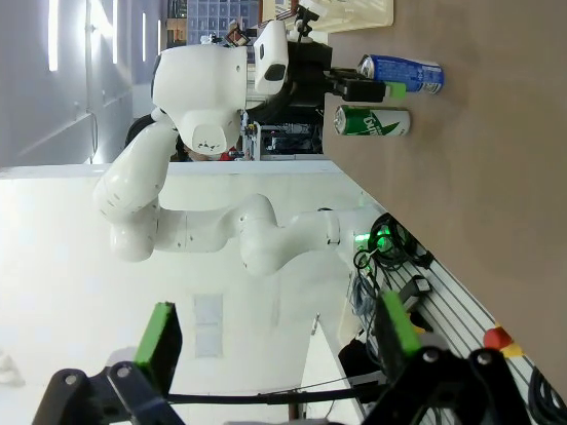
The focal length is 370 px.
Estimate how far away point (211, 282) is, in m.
2.05
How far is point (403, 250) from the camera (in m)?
0.80
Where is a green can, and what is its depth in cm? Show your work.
Position in the image: (373, 120)
Endpoints: (371, 136), (373, 108)
Size in the image = sqrt((373 - 371)^2 + (136 - 108)^2) = 28 px
Real size ≈ 4.6 cm
Depth = focal length * real size / size in the image = 370 * 4.6 / 28 = 60.8 cm
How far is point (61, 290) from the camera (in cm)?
193.8
